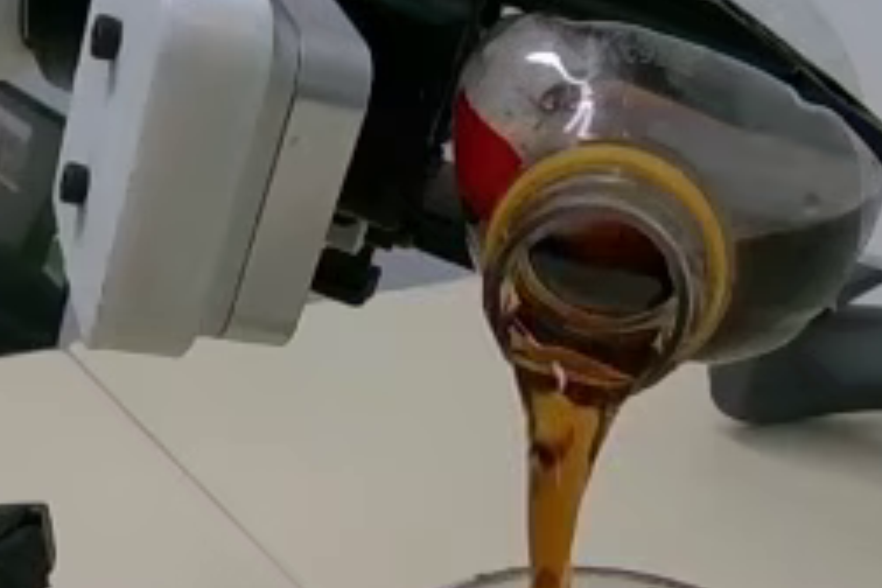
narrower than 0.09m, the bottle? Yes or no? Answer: yes
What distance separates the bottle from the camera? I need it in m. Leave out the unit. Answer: 0.167
